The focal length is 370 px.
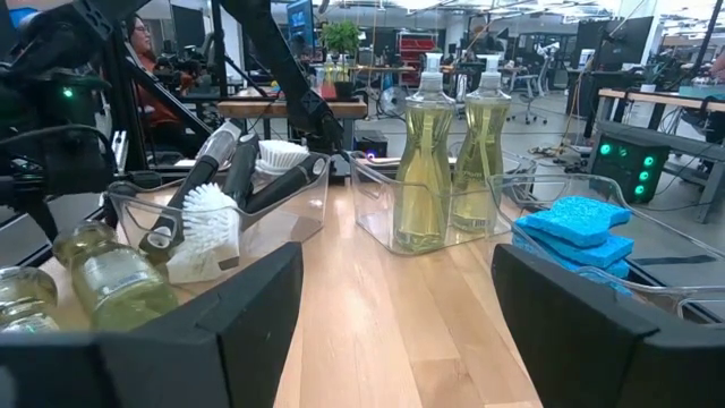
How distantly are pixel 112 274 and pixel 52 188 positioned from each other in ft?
0.463

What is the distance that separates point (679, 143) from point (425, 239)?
3.064 meters

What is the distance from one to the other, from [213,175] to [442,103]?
30.3 cm

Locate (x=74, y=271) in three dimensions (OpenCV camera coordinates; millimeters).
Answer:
(-270, 62, 339)

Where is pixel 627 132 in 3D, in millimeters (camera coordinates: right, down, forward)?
(2081, -577, 2867)

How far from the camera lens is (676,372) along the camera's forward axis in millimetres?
51

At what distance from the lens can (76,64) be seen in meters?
0.400

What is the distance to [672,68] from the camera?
264.6 centimetres

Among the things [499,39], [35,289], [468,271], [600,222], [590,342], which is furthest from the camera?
[499,39]

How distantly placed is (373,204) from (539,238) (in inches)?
9.06

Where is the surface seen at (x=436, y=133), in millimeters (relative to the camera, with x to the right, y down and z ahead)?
(94, -92, 467)

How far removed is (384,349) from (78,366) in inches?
13.29

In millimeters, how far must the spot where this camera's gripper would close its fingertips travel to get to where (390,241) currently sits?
413

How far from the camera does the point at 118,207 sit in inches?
15.98

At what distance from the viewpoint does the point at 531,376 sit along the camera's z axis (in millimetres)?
88

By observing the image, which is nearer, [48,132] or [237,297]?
[237,297]

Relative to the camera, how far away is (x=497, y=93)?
515 millimetres

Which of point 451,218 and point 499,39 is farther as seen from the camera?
point 499,39

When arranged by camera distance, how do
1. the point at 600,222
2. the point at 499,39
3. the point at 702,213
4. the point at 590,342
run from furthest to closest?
1. the point at 499,39
2. the point at 702,213
3. the point at 600,222
4. the point at 590,342

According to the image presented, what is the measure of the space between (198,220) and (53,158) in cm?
15.4

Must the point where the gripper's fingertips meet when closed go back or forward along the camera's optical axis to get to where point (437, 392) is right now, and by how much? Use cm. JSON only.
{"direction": "forward", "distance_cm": 19.1}

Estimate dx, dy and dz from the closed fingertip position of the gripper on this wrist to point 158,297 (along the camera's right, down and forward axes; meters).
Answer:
(-0.177, 0.057, 0.188)

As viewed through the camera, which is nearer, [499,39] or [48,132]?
[48,132]

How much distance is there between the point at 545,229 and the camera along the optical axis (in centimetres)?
39.5

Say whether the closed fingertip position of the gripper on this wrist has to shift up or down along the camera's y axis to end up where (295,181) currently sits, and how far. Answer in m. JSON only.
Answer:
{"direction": "up", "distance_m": 0.049}

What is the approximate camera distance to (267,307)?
77mm

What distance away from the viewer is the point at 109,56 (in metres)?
0.634
